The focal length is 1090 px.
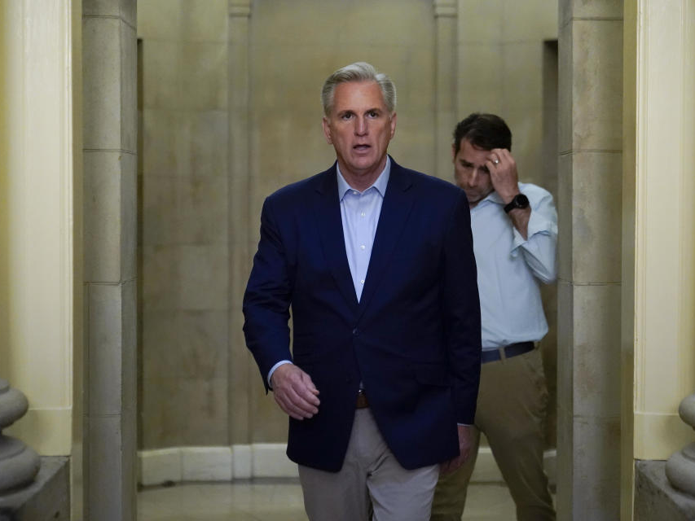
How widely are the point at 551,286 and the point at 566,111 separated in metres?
2.78

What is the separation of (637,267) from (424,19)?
366 centimetres

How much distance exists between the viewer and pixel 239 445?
6.85 m

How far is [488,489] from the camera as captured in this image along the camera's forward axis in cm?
653

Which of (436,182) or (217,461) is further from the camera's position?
(217,461)

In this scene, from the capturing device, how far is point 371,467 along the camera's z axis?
306cm

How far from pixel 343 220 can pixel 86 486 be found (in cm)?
135

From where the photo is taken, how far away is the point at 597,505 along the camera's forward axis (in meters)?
3.68

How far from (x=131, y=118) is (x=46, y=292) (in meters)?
0.73

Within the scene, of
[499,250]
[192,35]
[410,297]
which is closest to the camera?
[410,297]

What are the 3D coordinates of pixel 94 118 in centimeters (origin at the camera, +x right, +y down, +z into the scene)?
(-85, -48, 369)

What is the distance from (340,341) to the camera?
118 inches

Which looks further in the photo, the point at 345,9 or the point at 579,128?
the point at 345,9

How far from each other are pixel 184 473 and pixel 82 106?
11.9 ft

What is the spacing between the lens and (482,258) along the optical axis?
4.42 metres

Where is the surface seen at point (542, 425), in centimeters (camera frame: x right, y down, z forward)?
(80, 68, 450)

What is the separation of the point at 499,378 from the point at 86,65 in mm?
1966

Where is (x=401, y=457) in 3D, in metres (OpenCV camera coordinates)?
(0.15, 0.53, 2.97)

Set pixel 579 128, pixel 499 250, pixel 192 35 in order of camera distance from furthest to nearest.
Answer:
pixel 192 35
pixel 499 250
pixel 579 128

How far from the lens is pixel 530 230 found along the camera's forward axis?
4258 mm

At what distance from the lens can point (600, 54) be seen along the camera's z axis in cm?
364

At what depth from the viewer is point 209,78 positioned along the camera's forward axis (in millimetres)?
6619

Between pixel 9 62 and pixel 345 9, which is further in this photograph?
pixel 345 9
